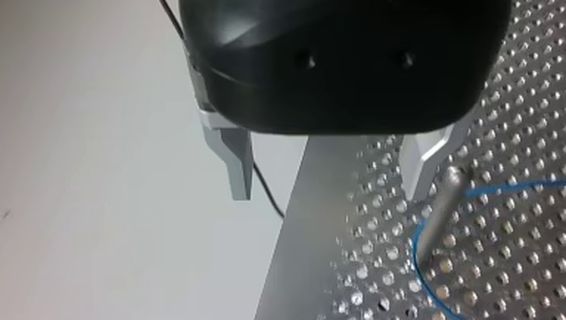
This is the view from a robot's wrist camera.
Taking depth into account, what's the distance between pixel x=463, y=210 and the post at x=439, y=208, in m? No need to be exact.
0.13 meters
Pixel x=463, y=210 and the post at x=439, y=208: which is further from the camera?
pixel x=463, y=210
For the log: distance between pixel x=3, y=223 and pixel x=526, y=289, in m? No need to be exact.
0.44 meters
